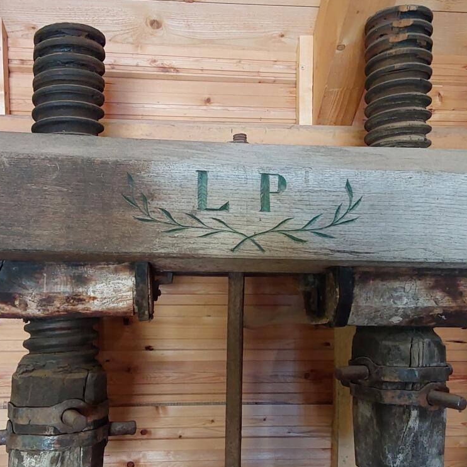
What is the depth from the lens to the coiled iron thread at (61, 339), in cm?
121.9
